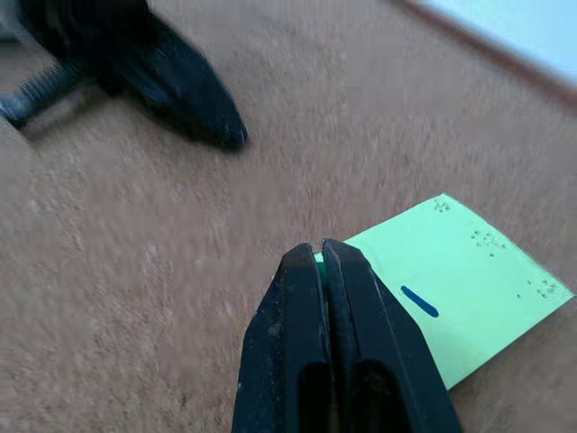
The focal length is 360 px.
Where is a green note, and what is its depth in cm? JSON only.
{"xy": [437, 250], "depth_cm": 12.1}
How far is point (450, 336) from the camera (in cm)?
10.3
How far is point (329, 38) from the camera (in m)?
0.21
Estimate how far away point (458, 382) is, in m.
0.10
